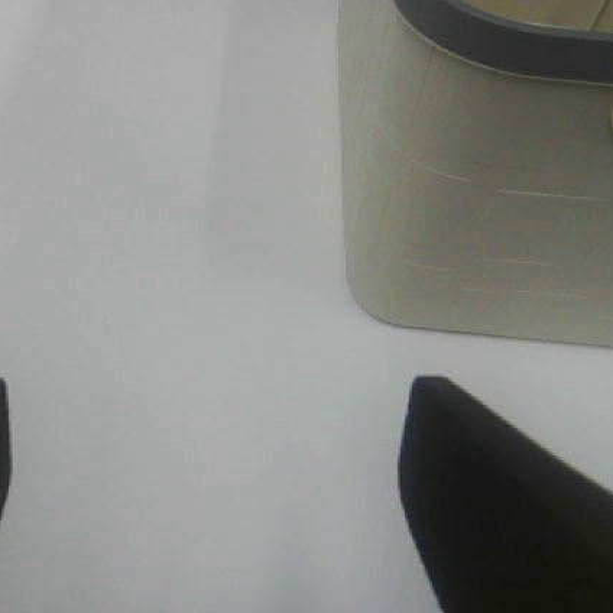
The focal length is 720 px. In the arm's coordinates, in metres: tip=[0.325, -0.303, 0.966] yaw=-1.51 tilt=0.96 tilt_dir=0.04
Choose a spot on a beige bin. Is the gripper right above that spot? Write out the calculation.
Beige bin: pixel (496, 210)
Spot straight below the gripper: below the picture
Offset right in the picture ≈ 0.136 m
Offset up in the picture ≈ 0.145 m
Picture right, in the arm's axes = (cos(yaw), sin(yaw)) = (cos(-1.51), sin(-1.51)) = (0.061, -0.998)
Picture up, in the arm's axes = (-sin(yaw), cos(yaw)) = (0.998, 0.061)
Move = offset right × picture right + offset up × picture up = 0.136 × (0.061, -0.998) + 0.145 × (0.998, 0.061) = (0.153, -0.127) m
New position = tip + move = (0.325, -0.303) + (0.153, -0.127) = (0.478, -0.430) m
Length of the move = √(0.153² + (-0.127)²) = 0.199 m
Lined up (within 0.02 m)? 0.199 ≥ 0.02, so no
